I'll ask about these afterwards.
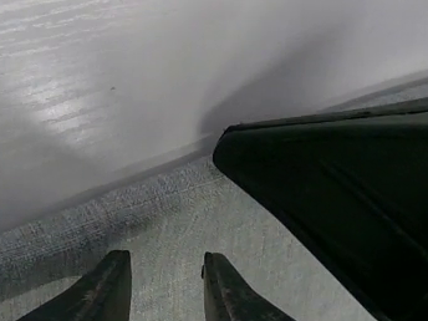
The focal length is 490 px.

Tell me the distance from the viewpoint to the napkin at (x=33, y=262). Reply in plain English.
Estimated at 144mm.
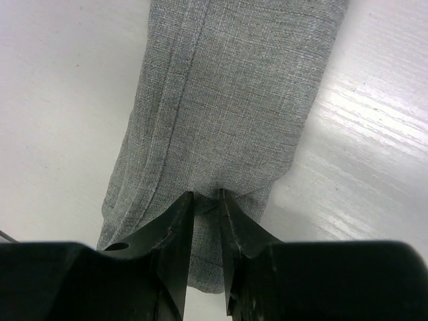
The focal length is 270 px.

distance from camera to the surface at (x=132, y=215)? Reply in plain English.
Roughly 155mm from the viewpoint.
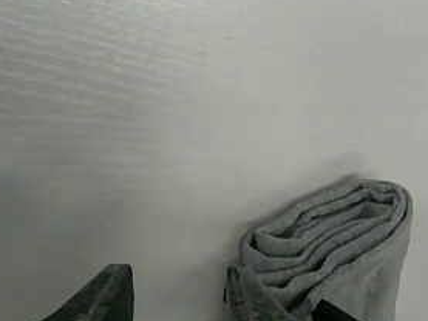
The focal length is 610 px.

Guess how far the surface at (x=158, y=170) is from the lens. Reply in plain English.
I'd say 209mm.
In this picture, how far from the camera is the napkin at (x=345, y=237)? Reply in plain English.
Approximately 251mm.
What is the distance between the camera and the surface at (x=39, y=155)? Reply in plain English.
179mm, roughly.
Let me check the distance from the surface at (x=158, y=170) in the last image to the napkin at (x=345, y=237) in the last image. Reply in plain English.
I'd say 89mm.
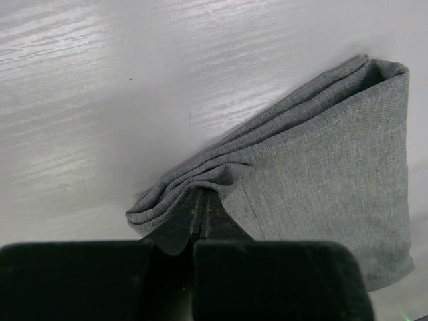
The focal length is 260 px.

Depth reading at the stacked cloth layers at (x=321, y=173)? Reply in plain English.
Approximately 164mm.
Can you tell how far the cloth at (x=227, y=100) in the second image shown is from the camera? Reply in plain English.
It's about 139mm away.
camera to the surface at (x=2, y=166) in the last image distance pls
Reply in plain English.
I'd say 119mm.
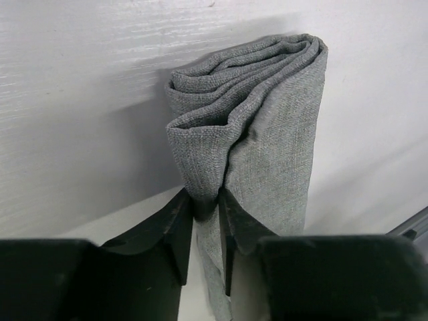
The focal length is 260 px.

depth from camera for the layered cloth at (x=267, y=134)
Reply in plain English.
Depth: 142mm.
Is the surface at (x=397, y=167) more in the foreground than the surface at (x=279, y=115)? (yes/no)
No
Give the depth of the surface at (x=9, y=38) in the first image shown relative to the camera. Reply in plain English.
Looks like 117mm.
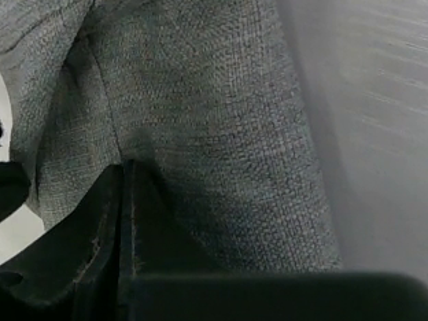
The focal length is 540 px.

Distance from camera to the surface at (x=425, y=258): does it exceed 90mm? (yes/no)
Yes
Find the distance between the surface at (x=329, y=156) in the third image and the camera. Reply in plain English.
I'd say 263mm.
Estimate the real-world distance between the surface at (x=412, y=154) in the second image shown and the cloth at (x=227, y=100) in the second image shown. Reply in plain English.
That's roughly 101mm.
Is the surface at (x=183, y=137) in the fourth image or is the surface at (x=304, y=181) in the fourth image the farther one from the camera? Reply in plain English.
My answer is the surface at (x=304, y=181) in the fourth image.
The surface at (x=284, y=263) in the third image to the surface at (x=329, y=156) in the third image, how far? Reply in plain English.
I'd say 52mm.
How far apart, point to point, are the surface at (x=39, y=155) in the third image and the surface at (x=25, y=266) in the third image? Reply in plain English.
That's roughly 37mm.
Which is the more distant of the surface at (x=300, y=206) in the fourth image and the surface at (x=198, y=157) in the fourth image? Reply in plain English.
That's the surface at (x=300, y=206) in the fourth image.
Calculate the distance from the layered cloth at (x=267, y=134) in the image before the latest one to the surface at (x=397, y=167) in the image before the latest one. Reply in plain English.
About 261mm apart.
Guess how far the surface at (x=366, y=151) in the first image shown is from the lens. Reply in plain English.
The surface at (x=366, y=151) in the first image shown sits about 138mm away.
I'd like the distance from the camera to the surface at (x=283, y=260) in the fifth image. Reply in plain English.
About 32mm from the camera.
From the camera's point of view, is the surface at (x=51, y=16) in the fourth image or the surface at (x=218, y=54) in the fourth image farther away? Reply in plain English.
Looks like the surface at (x=218, y=54) in the fourth image.
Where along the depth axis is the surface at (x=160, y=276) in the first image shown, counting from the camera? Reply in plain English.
It's roughly 183mm from the lens.
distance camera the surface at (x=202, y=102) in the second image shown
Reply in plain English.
About 141mm from the camera.
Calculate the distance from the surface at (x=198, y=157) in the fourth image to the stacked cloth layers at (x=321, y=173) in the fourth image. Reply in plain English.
About 79mm.
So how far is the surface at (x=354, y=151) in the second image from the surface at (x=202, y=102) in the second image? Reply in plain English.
About 86mm, straight-line.
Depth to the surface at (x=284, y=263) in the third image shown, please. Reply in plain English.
Looks like 243mm.
